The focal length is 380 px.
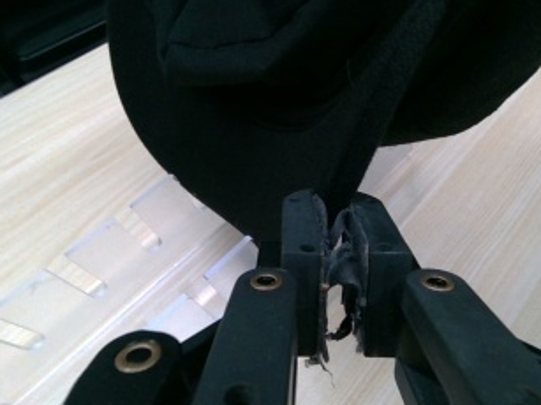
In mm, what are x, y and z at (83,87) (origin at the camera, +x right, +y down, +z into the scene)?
(-193, -120, 411)

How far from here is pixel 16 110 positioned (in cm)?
40.2

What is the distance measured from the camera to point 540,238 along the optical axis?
0.23m

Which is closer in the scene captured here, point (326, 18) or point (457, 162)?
point (326, 18)

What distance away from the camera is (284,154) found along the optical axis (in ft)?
0.52

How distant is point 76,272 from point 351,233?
166mm

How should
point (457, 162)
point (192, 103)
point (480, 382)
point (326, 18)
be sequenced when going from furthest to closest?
point (457, 162), point (192, 103), point (326, 18), point (480, 382)

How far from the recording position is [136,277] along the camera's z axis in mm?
239

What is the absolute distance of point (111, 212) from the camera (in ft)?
0.98

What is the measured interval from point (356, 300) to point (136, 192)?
0.845ft

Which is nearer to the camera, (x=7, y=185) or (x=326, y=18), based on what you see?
(x=326, y=18)

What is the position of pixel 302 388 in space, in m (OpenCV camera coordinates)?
(0.017, 0.099, 0.202)

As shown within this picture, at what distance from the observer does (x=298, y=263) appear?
7.9cm

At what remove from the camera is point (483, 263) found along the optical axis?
0.23m

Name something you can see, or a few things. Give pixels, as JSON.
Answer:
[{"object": "clear acrylic rack", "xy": [83, 275]}]

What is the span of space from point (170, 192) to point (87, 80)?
0.879ft

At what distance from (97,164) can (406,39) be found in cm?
30.1

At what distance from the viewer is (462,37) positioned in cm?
9.9
